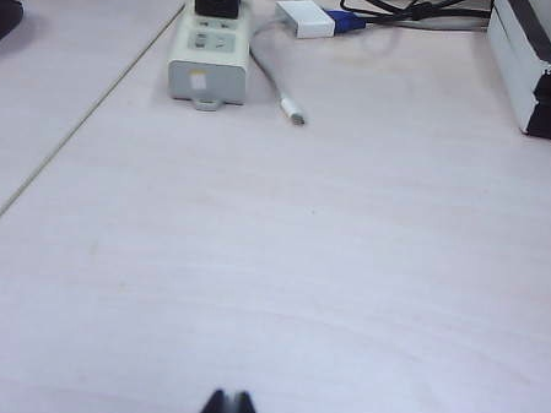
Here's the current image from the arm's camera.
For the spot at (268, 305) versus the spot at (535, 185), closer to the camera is the spot at (268, 305).
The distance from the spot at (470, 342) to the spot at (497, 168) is 16.0 centimetres.
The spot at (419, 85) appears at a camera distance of 46.8 centimetres.
